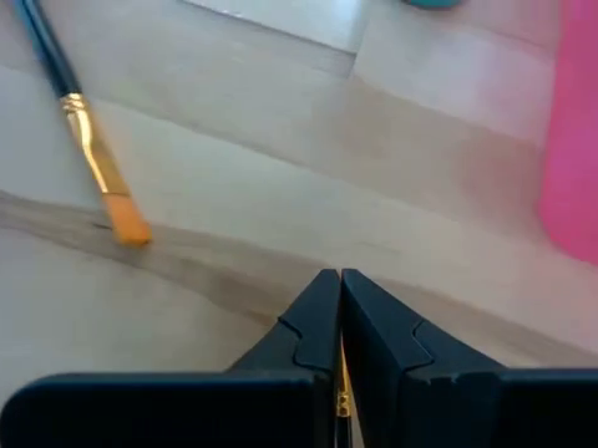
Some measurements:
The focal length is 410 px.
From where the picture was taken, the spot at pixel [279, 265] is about 5.5 in away.
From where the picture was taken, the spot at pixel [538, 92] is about 6.6 in away.
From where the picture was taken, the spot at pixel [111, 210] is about 5.2 in away.
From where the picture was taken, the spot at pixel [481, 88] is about 6.6 in away.
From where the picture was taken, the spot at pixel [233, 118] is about 6.0 in away.
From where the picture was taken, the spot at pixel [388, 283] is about 5.5 in away.
